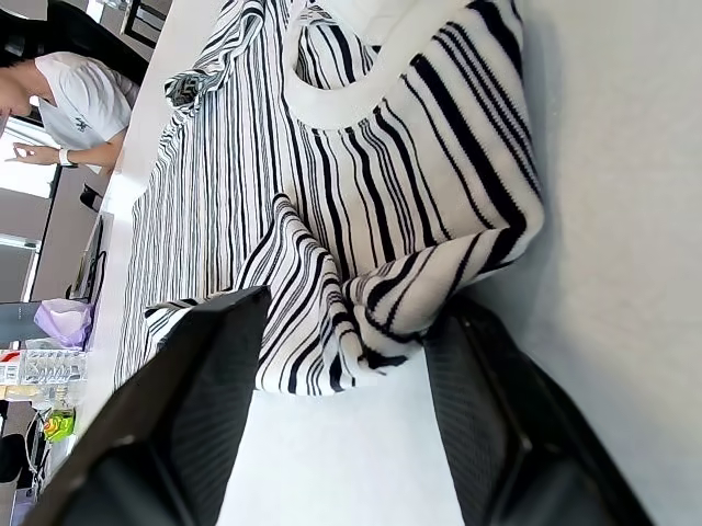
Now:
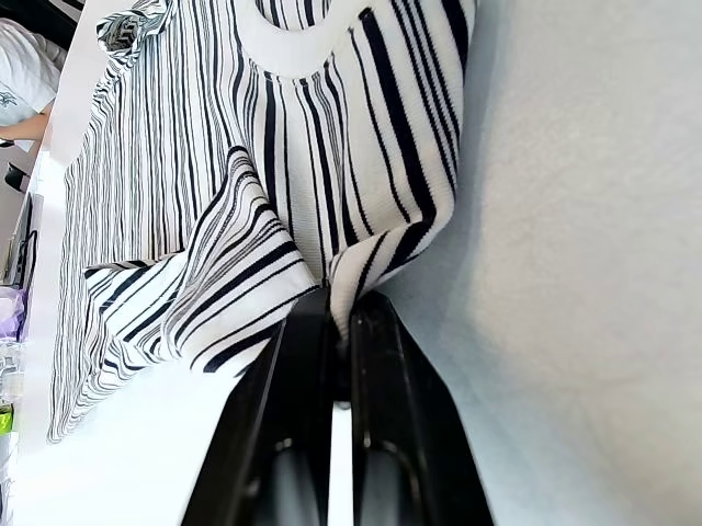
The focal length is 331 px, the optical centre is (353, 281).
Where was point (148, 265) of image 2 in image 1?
[200, 304]
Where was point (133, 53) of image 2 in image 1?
[195, 105]
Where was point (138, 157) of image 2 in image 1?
[197, 200]
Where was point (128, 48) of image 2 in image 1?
[191, 102]
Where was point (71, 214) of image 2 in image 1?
[137, 243]
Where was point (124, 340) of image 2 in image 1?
hidden
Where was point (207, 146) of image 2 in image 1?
[258, 201]
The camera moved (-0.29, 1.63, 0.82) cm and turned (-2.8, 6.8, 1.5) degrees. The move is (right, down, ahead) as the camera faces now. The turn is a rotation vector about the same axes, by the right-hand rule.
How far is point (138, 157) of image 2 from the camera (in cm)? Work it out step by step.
In image 1: (197, 200)
Lens distortion: small
Without the rotation = (197, 200) rotated by (2.8, -6.8, -1.5) degrees = (141, 181)
Shift in y = 181 - 157 = 24 px
Pixels from centre = 181 - 281 = -100 px
Depth = (focal length * move down - pixels from centre * move ahead) / shift = (331 * 1.63 - (-100) * 0.82) / 24 = (539.53 - (-82)) / 24 = 621.53 / 24 = 25.9 cm
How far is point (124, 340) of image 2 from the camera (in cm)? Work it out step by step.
In image 1: hidden, so can't triangulate
Depth by eye ~ 16.9 cm
